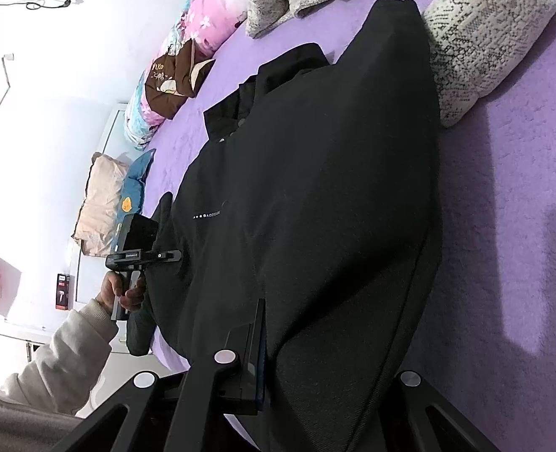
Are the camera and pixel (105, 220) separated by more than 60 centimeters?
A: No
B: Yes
B
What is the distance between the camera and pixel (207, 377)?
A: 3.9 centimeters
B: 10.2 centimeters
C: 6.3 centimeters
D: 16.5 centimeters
C
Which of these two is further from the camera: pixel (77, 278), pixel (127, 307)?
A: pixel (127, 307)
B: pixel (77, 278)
B
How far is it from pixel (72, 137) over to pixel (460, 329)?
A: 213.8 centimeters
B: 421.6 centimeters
A
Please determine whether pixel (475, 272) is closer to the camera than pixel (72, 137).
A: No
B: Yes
B
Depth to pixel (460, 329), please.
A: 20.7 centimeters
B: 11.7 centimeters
B
